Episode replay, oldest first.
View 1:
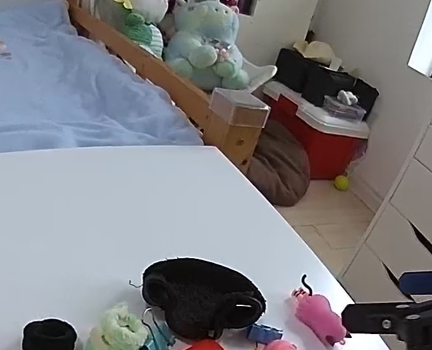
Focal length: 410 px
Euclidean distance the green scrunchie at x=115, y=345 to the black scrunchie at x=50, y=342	39 millimeters.
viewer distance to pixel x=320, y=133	1619 millimeters.
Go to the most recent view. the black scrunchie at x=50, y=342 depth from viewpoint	209 millimeters.
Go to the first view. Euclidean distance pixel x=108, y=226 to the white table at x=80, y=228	25 millimeters.
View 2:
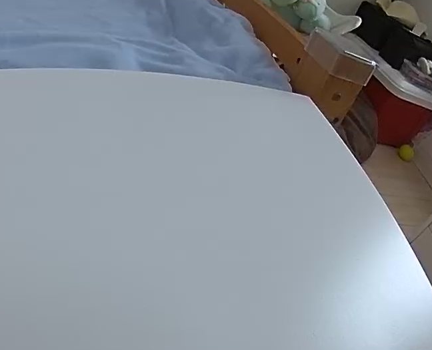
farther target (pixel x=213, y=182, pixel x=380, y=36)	Pixel x=380, y=36.
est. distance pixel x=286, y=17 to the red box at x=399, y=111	638 millimeters.
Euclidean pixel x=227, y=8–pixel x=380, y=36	1055 millimeters.
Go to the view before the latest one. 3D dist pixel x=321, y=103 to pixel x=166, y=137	1189 millimeters.
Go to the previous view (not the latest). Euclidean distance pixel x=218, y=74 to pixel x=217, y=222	950 millimeters.
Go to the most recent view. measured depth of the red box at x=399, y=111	1482 millimeters.
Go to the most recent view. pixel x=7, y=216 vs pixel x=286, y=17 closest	Pixel x=7, y=216.
